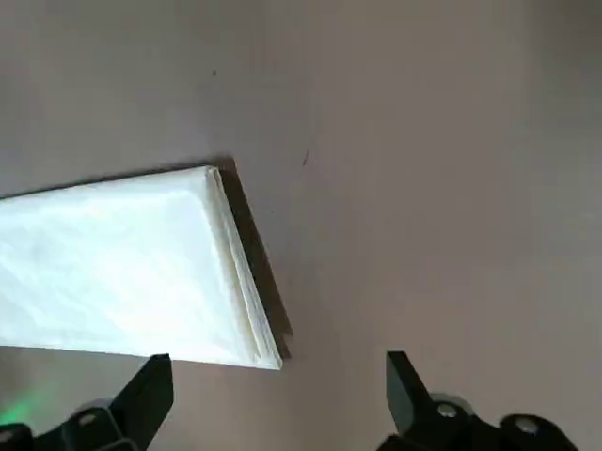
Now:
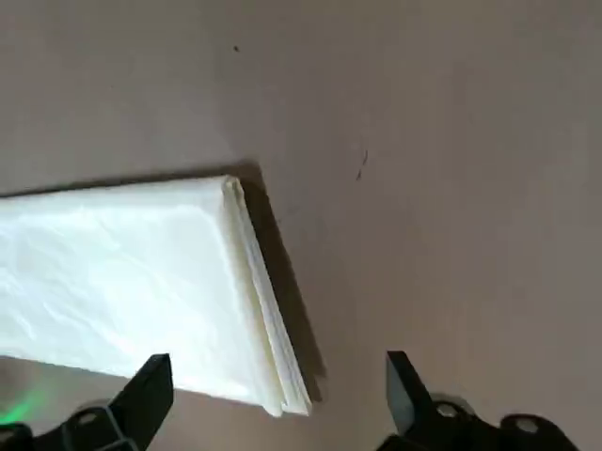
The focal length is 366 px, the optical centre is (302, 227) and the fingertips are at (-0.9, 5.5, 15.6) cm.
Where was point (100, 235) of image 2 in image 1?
[103, 222]
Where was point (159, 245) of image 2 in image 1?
[153, 228]
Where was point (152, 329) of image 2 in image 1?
[148, 304]
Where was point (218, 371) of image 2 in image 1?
[205, 337]
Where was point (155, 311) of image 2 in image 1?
[151, 288]
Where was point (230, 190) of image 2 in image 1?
[212, 177]
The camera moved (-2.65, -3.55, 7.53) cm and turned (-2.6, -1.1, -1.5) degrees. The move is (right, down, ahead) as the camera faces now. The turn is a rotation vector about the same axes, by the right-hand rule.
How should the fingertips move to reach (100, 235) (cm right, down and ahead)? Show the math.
Match in image 1: (103, 222)
Lens distortion: small
With the camera's turn undone = (103, 222) rotated by (2.6, 1.1, 1.5) degrees = (112, 200)
Shift in y = 200 - 235 = -35 px
Pixels from centre = 200 - 227 = -27 px
Depth = (focal length * move down - pixels from centre * move ahead) / shift = (366 * (-3.55) - (-27) * 7.53) / (-35) = (-1299.3 - (-203.31)) / (-35) = -1095.99 / (-35) = 31.3 cm
Right of the camera ≈ -17.4 cm
Down from the camera ≈ 0.7 cm
From the fingertips = (right, down, depth) - fingertips = (-17.4, 0.7, 31.3) - (-0.9, 5.5, 15.6) = (-16.5, -4.8, 15.7) cm
Is that point where the fingertips would close? no
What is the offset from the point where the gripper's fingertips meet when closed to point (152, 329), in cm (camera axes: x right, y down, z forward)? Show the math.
Match in image 1: (148, 304)
Lens distortion: small
With the camera's turn undone = (148, 304) rotated by (2.6, 1.1, 1.5) degrees = (156, 282)
Shift in y = 282 - 329 = -47 px
Pixels from centre = 282 - 227 = 55 px
Depth = (focal length * move down - pixels from centre * move ahead) / shift = (366 * (-3.55) - 55 * 7.53) / (-47) = (-1299.3 - 414.15) / (-47) = -1713.45 / (-47) = 36.5 cm
Right of the camera ≈ -15.0 cm
Down from the camera ≈ 10.3 cm
From the fingertips = (right, down, depth) - fingertips = (-15.0, 10.3, 36.5) - (-0.9, 5.5, 15.6) = (-14.1, 4.8, 20.9) cm
Is that point where the fingertips would close? no
